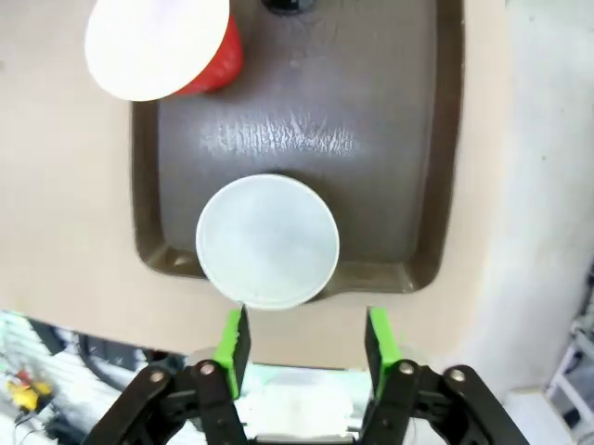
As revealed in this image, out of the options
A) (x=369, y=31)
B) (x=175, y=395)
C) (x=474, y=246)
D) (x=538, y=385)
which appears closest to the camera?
(x=175, y=395)

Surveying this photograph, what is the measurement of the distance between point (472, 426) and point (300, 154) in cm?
25.1

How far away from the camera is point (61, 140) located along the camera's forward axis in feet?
0.96

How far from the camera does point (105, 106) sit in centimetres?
28.1

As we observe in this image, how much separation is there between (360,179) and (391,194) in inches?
1.25

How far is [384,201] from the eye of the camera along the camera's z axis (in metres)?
0.30

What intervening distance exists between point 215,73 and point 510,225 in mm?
1274

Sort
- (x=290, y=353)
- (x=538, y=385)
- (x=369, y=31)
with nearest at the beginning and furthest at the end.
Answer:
(x=369, y=31) < (x=290, y=353) < (x=538, y=385)

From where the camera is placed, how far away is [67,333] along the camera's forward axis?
21.48 inches

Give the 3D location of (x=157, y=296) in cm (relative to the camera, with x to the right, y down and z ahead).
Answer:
(-15.8, 7.3, 34.2)

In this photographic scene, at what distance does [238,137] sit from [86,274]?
24.4cm

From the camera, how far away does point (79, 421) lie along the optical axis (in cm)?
62.6

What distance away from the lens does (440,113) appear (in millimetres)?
269

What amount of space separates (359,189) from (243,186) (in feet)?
0.34

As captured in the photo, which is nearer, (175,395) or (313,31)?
(175,395)

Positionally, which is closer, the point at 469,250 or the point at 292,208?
the point at 292,208

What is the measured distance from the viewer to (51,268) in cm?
34.0

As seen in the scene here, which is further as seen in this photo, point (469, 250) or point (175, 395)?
point (469, 250)

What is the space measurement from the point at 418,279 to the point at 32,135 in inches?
17.72

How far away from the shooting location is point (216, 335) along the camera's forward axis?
1.159 ft

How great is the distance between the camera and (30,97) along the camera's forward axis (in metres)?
0.28

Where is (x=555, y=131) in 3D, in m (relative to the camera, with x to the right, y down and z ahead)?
(0.990, -0.386, 1.011)

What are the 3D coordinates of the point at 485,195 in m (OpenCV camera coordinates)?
(0.182, -0.034, 0.297)
